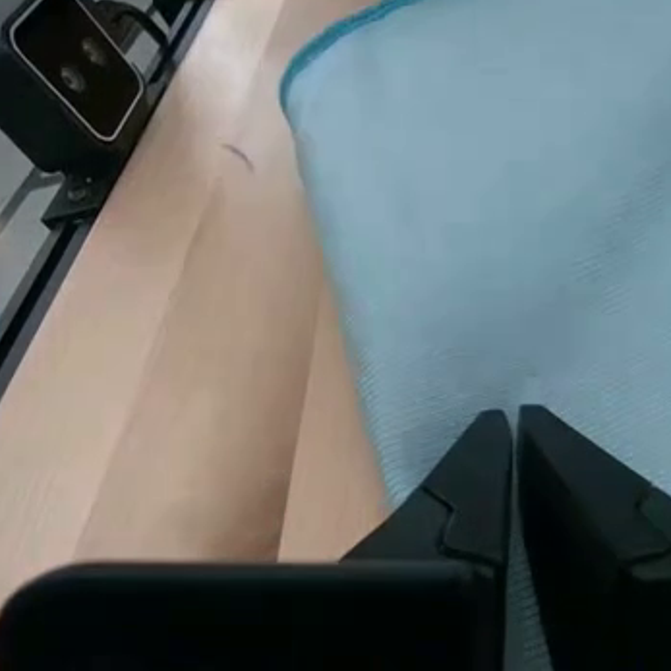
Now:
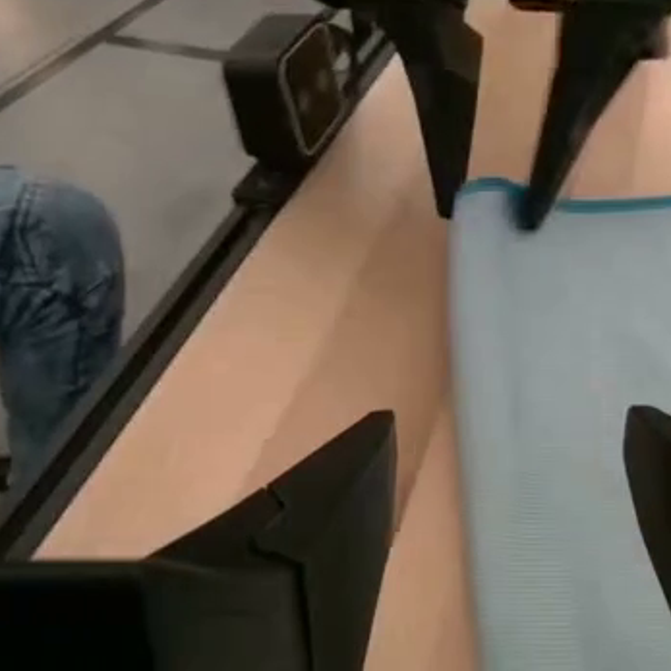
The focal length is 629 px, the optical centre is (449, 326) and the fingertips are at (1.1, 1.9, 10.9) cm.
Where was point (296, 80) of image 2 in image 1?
[47, 56]
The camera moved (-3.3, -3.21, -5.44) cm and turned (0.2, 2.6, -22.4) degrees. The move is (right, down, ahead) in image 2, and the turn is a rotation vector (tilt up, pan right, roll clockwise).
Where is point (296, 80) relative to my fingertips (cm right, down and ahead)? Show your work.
In image 1: (47, 56)
Lens distortion: small
Corrected for the turn = (47, 56) rotated by (-0.2, -2.6, 22.4) degrees = (145, -90)
Parallax in y = -90 - 80 = -170 px
Pixels from centre = -90 - 326 = -416 px
Depth = (focal length * move down - pixels from centre * move ahead) / parallax = (629 * (-3.21) - (-416) * (-5.44)) / (-170) = (-2019.09 - 2263.04) / (-170) = -4282.13 / (-170) = 25.2 cm
Right of the camera = (x - centre x) * depth / focal length = (296 - 449) * 25.2 / 629 = -6.1 cm
Down from the camera = (y - centre y) * depth / focal length = (80 - 326) * 25.2 / 629 = -9.9 cm
From the fingertips = (right, down, depth) - fingertips = (-6.1, -9.9, 25.2) - (1.1, 1.9, 10.9) = (-7.2, -11.8, 14.3) cm
Between the fingers? no
